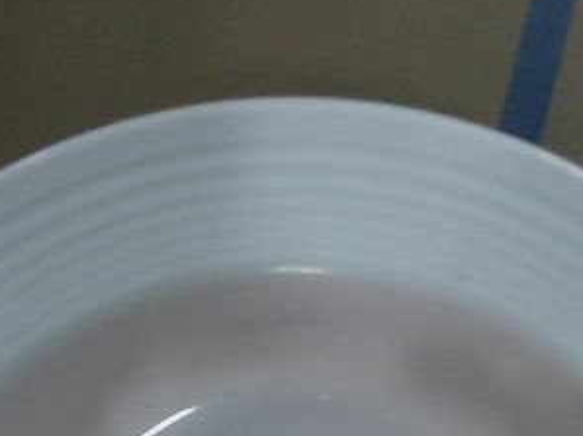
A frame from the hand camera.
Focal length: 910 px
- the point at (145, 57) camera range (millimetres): 206
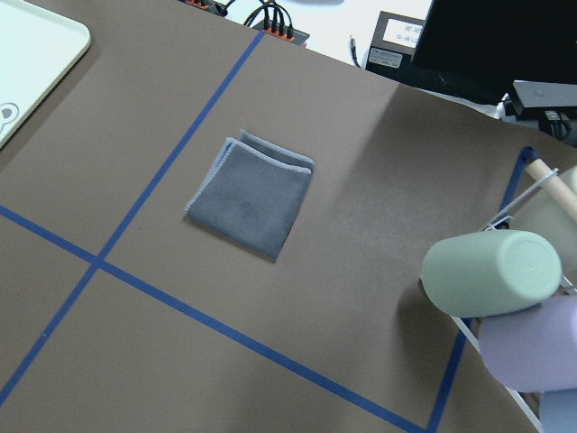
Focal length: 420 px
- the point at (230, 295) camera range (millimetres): 466
